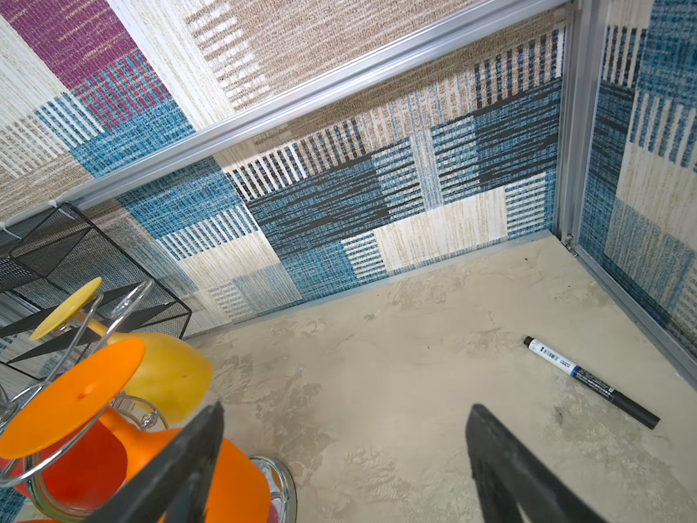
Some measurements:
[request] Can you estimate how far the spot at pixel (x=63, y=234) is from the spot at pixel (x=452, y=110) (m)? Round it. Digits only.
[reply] 0.68
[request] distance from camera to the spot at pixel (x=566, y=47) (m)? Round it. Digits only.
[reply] 0.40
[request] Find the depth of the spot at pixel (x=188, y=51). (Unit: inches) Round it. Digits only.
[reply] 16
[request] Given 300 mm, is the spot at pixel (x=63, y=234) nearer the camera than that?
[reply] no
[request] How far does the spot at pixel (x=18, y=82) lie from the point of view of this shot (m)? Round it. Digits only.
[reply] 0.42
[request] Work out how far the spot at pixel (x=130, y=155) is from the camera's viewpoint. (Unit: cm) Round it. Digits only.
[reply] 49
